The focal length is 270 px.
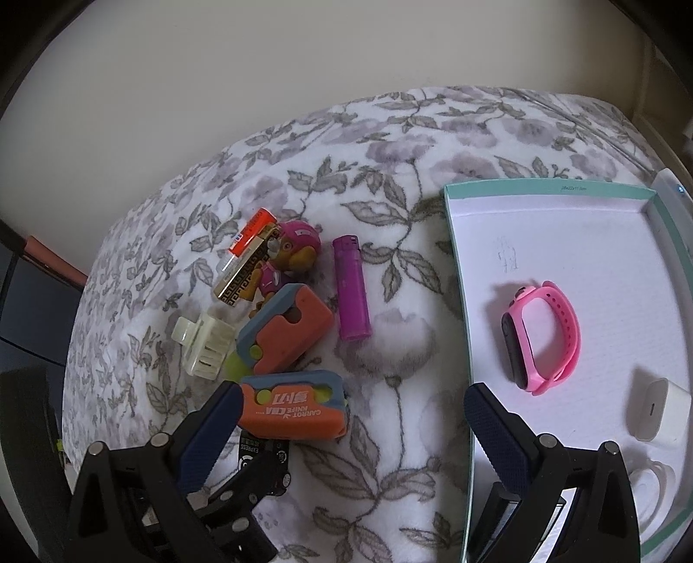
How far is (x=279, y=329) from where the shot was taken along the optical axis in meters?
0.170

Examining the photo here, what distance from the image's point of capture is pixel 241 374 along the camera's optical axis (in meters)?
0.174

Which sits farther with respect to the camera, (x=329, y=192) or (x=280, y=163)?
(x=280, y=163)

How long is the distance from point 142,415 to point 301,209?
293mm

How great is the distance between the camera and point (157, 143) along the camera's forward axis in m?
0.358

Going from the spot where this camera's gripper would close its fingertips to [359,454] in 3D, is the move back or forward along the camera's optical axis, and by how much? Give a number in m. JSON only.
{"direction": "forward", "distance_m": 0.019}

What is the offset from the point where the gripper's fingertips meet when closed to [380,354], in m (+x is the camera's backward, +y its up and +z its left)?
(-0.039, 0.005, -0.017)

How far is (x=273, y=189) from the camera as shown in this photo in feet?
0.853

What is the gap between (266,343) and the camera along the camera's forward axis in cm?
17.0

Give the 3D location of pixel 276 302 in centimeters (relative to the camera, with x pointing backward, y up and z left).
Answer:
(-17.2, 0.2, 5.0)

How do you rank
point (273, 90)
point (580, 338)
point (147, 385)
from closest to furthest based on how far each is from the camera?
point (580, 338) → point (147, 385) → point (273, 90)

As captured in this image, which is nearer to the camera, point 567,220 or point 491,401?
point 491,401

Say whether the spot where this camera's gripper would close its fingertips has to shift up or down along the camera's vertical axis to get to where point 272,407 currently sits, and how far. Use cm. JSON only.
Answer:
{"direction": "down", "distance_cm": 2.2}

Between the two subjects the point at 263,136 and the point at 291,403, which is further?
the point at 263,136

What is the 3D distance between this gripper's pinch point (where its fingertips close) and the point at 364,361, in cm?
4.1

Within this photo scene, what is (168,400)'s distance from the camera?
212mm

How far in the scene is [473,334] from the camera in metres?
0.150

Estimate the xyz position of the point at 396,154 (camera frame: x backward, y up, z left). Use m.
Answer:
(-0.228, 0.147, -0.044)

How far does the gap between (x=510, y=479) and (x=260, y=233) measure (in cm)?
24.1

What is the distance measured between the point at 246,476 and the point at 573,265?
237 mm

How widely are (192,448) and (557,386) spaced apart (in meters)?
0.182

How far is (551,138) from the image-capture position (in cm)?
18.1

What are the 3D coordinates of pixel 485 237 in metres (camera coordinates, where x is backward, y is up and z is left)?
(-0.169, 0.048, -0.095)

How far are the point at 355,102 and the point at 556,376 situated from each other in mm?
387

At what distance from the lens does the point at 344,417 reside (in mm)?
139

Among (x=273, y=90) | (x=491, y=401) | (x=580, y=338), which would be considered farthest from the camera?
(x=273, y=90)

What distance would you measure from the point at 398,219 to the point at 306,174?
12.1 cm
